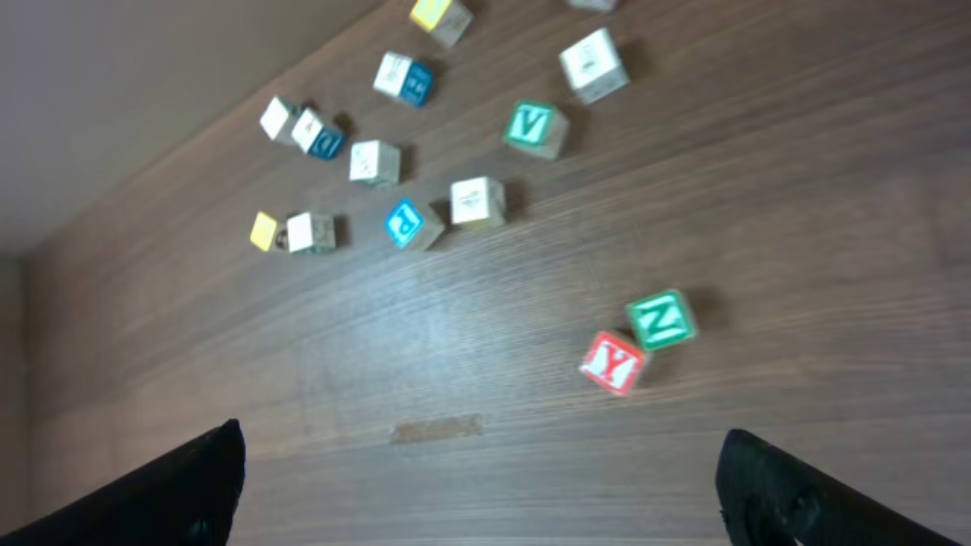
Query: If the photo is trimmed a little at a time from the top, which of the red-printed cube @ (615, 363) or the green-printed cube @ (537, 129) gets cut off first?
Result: the green-printed cube
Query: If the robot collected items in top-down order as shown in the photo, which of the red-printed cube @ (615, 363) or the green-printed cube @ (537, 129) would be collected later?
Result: the red-printed cube
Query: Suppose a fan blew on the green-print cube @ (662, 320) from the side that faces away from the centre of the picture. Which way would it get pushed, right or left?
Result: left
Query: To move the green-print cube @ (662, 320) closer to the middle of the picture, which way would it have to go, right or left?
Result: left
